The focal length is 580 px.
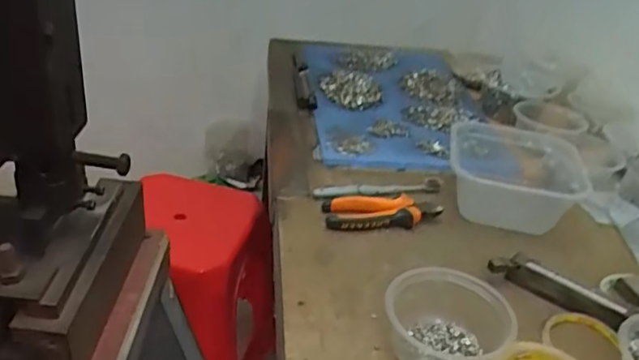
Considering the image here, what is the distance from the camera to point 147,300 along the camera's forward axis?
0.629 metres

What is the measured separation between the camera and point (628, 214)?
764mm

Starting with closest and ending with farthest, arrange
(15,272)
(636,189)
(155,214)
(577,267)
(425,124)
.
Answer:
1. (15,272)
2. (577,267)
3. (636,189)
4. (425,124)
5. (155,214)

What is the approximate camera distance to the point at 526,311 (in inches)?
24.53

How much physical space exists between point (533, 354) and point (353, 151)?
39.2 centimetres

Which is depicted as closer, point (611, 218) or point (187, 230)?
point (611, 218)

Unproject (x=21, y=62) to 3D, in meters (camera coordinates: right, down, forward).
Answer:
(-0.215, -0.085, 0.419)

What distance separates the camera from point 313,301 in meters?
0.587

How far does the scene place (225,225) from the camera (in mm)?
1124

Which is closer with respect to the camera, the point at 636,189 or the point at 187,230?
the point at 636,189

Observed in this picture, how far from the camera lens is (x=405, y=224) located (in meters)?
0.704

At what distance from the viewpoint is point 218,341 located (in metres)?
1.099

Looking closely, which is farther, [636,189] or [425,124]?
[425,124]

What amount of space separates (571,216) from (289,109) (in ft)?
1.451

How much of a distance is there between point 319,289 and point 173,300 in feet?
0.850

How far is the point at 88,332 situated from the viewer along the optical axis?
532 millimetres

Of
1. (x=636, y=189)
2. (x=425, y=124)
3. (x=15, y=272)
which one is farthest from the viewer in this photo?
(x=425, y=124)

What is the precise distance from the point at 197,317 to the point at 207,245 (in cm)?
14.8

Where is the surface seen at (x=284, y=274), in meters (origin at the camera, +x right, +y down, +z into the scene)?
(-0.037, 0.100, 0.617)

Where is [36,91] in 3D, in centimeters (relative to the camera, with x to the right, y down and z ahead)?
(-21.6, -6.8, 44.3)

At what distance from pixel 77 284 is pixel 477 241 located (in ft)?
1.480

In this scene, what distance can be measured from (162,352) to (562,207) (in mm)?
549

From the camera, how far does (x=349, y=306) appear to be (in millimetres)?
586
